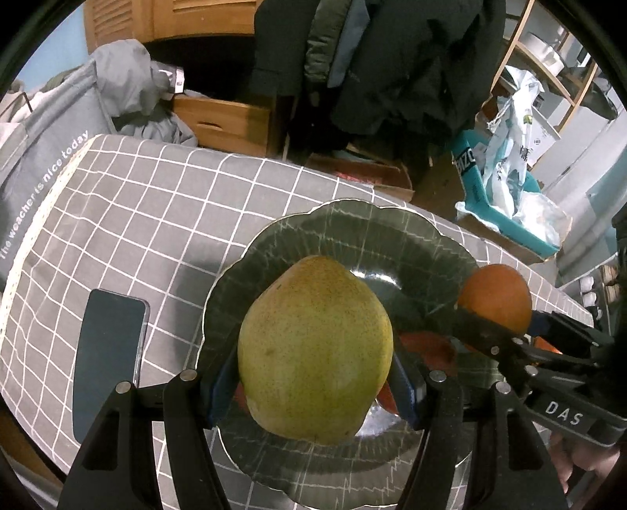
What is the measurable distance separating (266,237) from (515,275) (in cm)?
19.3

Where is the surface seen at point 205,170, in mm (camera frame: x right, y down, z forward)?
(-110, -97, 219)

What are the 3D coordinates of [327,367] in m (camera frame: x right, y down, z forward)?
(0.005, 0.032, 0.069)

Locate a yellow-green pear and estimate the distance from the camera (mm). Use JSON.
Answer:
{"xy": [316, 346], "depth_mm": 71}

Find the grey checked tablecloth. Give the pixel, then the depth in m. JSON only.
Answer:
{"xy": [157, 219], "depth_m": 0.205}

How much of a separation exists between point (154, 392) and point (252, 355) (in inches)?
1.61

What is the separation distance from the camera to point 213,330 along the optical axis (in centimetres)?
15.1

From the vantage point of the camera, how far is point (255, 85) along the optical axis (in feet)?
1.194

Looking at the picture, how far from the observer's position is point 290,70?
332 millimetres

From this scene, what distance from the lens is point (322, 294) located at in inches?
3.24

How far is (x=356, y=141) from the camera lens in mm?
681

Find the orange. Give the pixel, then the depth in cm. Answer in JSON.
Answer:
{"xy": [495, 299], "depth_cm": 10.8}

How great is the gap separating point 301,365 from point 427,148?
677mm

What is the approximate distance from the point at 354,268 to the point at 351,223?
41 mm

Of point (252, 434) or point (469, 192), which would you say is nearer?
point (252, 434)

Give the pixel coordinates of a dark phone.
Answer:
(109, 353)

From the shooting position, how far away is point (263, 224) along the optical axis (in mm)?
220

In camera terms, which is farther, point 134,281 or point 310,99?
point 310,99

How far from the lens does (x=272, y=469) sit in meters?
0.138

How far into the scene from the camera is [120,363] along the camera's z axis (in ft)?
0.471

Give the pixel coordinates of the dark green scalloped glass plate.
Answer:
(344, 231)

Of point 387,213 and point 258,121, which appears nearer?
point 387,213
